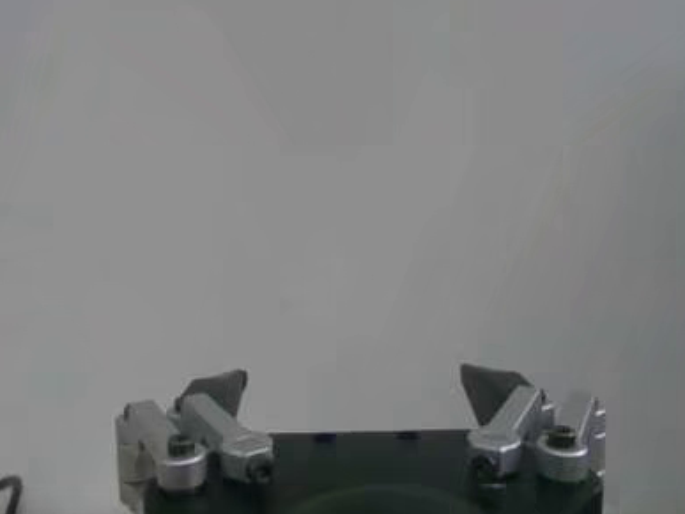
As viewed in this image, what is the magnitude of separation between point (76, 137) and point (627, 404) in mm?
474

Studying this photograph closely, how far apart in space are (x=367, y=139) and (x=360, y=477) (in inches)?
12.19

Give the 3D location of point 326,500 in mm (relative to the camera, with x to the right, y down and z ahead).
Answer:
(-4, 58, 139)

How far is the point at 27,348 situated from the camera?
0.441 m

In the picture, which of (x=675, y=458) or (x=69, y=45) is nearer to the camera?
(x=69, y=45)

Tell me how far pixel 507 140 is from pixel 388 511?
13.69 inches

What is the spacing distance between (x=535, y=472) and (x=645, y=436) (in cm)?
39.3

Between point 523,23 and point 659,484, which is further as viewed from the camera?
point 659,484

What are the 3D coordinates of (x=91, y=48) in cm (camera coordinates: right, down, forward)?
(-17.6, -14.5, 40.5)

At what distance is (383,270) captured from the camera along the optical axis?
0.443 meters

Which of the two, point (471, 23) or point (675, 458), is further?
point (675, 458)

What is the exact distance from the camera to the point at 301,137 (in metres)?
0.422

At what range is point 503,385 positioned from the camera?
206 millimetres

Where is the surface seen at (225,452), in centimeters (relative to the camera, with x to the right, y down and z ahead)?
(-3.0, 5.1, 15.2)

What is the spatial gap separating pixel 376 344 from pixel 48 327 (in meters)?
0.249

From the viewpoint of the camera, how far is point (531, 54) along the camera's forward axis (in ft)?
1.375

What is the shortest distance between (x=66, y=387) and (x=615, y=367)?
1.421ft

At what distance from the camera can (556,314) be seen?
1.499ft

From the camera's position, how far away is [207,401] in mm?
182

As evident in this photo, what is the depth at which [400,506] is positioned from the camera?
134mm

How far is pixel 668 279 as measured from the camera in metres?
0.457
